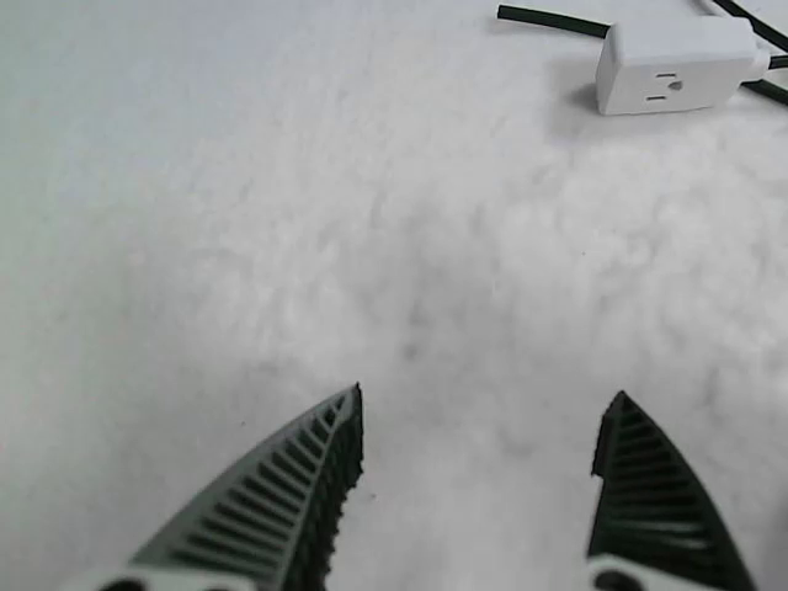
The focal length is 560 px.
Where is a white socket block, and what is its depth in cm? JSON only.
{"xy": [676, 64], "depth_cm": 17.6}
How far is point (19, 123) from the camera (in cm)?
20.9
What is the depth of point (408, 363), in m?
0.166
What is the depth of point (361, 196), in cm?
18.6
